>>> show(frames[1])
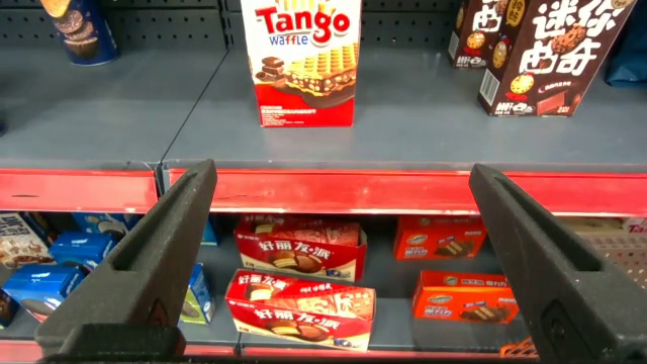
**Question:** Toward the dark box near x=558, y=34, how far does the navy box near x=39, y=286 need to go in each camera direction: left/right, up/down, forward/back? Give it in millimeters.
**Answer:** 623 millimeters to the right, 278 millimeters up, 218 millimeters back.

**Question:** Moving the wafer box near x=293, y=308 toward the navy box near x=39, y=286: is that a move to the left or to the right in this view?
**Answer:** Left.

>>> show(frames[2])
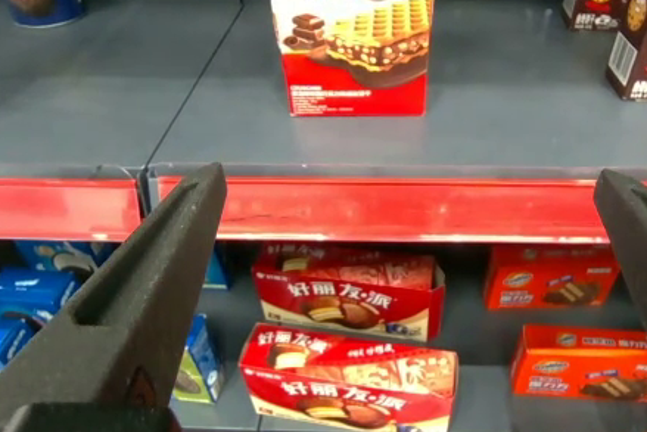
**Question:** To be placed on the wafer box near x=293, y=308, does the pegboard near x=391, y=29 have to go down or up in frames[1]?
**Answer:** Down.

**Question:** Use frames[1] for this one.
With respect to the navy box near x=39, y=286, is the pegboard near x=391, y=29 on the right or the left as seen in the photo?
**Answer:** Right.

